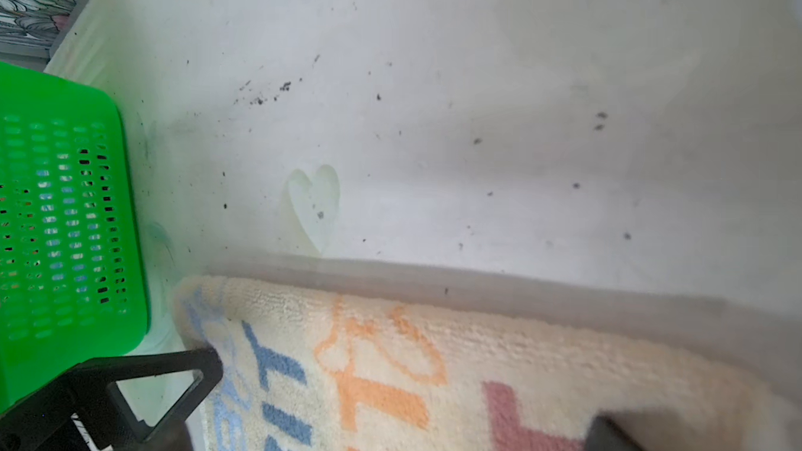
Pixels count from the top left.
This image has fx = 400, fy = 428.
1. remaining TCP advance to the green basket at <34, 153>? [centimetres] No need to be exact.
Around 19 cm forward.
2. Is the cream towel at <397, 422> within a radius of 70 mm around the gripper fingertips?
yes
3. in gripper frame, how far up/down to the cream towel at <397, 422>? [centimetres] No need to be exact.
Go 3 cm down.
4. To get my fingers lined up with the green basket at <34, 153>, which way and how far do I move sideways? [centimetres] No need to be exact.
23 cm left or so.
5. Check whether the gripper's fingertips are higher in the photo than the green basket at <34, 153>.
No.
